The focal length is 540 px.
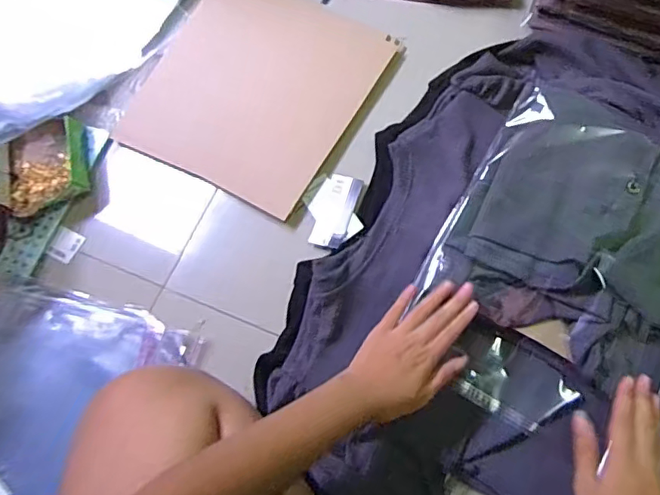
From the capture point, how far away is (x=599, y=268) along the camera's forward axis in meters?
0.51

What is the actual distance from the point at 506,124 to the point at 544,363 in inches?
10.52

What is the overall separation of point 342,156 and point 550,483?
416mm

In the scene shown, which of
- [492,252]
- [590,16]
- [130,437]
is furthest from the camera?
[590,16]

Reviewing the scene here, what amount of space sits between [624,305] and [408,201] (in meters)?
0.26

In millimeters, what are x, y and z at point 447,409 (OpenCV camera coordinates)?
(123, 163, 550)

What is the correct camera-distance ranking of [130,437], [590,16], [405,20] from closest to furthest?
[130,437]
[590,16]
[405,20]

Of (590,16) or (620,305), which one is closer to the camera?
(620,305)

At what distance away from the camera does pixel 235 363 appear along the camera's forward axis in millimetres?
611

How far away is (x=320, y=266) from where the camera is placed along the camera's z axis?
23.47 inches

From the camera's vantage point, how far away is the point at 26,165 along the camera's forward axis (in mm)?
720

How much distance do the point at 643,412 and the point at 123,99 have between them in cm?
69.0

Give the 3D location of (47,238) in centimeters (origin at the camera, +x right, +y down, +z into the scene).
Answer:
(-31.3, -1.5, 69.5)

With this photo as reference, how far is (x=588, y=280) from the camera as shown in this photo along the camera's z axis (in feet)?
1.66

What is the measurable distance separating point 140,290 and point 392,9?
46.0 centimetres

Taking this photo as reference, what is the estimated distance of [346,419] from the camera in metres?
0.47

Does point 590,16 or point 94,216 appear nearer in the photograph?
point 590,16

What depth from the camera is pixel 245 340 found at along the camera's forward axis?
24.21 inches

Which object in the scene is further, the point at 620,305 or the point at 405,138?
the point at 405,138

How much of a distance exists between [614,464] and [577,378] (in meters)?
0.10

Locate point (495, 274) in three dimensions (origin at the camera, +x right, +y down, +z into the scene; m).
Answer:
(0.174, 0.028, 0.541)

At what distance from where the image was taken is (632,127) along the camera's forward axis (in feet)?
1.81

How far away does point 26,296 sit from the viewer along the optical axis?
683mm
